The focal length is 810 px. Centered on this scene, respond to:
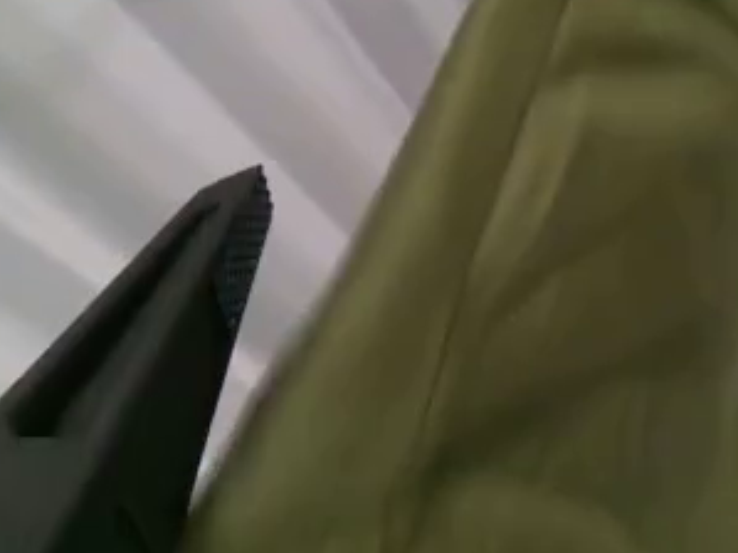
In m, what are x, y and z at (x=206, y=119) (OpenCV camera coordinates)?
(-0.219, -0.219, 1.149)

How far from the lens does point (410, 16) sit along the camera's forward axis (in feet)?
3.958

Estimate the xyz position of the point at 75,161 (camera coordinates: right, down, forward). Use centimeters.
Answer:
(-36.7, -14.9, 108.8)

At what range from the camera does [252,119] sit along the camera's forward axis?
3.876 ft

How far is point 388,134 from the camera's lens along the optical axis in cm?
129.2

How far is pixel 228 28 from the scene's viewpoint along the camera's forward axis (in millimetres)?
1103

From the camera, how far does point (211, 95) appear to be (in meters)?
1.131

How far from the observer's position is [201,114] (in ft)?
3.744

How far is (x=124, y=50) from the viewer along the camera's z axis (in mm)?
1052

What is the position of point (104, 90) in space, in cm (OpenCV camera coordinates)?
(-32.8, -23.8, 106.7)

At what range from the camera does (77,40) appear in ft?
3.354

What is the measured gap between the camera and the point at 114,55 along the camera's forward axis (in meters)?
1.052
